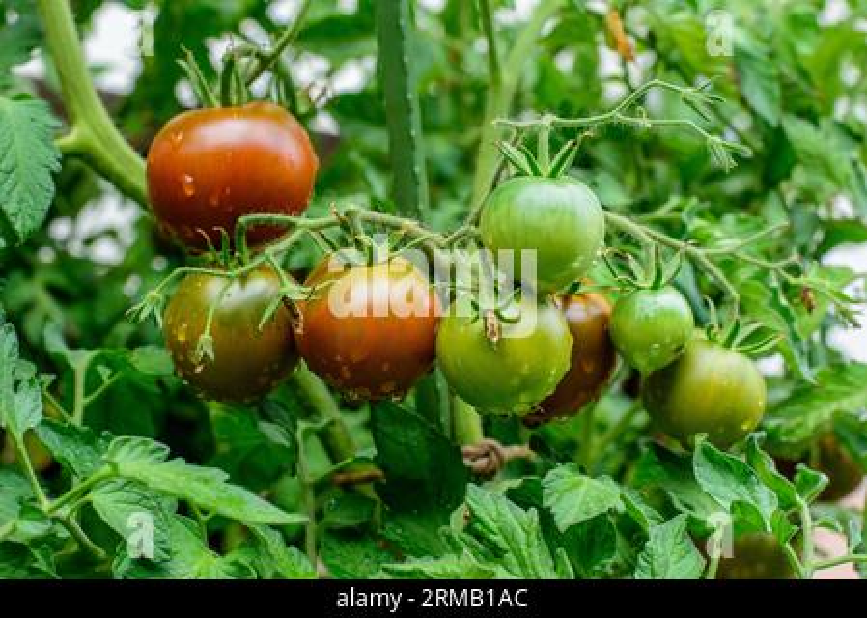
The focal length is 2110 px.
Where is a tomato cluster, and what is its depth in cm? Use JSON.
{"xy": [402, 300], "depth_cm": 72.5}
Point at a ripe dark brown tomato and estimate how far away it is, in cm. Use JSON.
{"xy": [228, 170], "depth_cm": 75.0}
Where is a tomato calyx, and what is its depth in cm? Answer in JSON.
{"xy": [742, 337], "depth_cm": 79.1}
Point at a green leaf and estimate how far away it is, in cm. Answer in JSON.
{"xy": [192, 483], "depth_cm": 67.2}
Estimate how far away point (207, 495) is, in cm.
66.7
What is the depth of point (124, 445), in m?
0.69
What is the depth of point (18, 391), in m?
0.71
